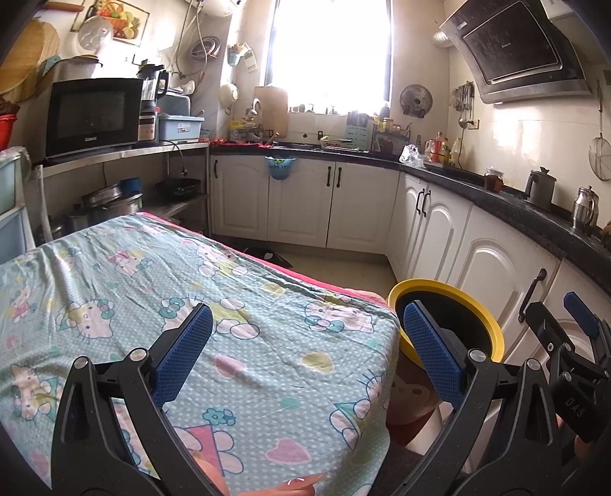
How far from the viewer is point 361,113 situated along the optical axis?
1.720 meters

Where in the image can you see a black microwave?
[92, 113]

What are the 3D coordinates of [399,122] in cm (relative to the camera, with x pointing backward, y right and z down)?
(-168.0, 78.9, -101.4)

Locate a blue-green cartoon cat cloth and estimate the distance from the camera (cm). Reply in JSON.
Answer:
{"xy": [172, 293], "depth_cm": 30.6}

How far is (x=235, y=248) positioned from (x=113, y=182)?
962mm

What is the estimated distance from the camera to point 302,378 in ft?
0.706

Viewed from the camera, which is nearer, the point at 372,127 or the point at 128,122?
the point at 128,122

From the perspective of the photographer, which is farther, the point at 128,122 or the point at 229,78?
the point at 229,78

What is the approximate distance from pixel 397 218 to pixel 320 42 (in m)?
1.732

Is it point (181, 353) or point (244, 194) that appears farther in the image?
point (244, 194)

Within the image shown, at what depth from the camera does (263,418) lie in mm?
166

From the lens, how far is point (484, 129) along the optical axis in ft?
3.605

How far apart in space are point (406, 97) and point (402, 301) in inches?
74.16

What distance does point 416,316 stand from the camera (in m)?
0.096

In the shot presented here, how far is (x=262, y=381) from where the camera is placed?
0.205m

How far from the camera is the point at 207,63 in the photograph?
1353mm

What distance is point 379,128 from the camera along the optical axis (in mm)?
1652

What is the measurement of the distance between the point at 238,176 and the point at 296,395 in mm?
1474

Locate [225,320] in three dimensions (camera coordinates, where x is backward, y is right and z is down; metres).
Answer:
(-0.282, -0.104, 0.100)
